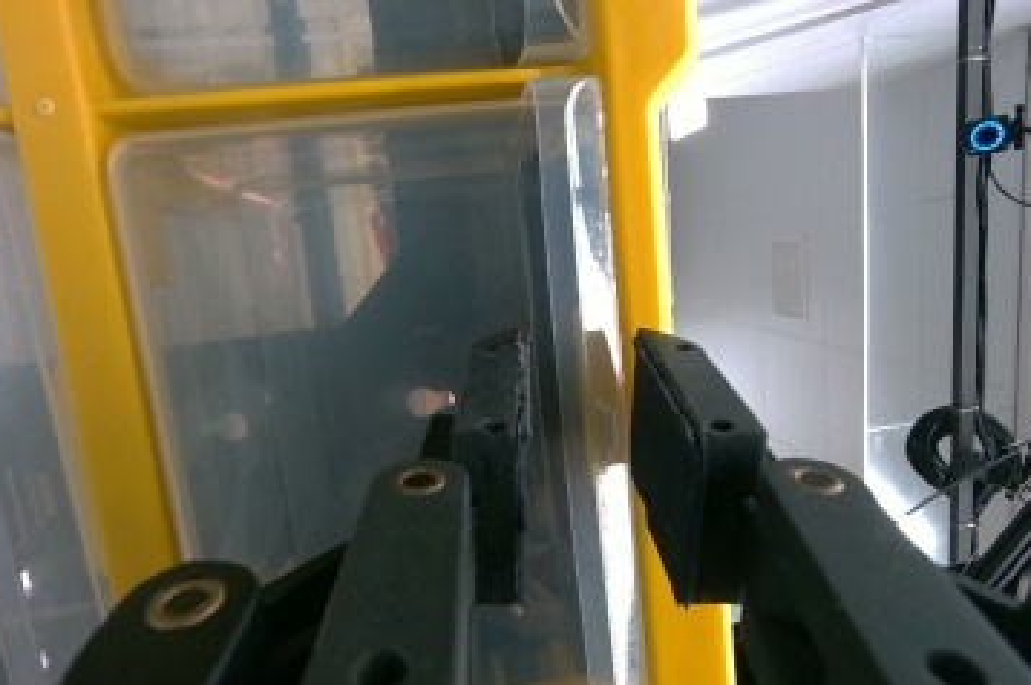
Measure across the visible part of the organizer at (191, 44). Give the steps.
True size ≈ 7.8 cm
Edges: (113, 46), (583, 46)
Apparent size = 583 - 113 = 470 px
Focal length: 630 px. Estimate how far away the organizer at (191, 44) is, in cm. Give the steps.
Distance from the camera = focal length * true size / apparent size = 630 * 7.8 / 470 = 10.5 cm
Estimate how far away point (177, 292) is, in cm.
10.8
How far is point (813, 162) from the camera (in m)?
2.028
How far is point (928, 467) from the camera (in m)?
1.552
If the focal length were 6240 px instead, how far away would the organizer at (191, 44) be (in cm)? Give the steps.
Distance from the camera = focal length * true size / apparent size = 6240 * 7.8 / 470 = 103.6 cm
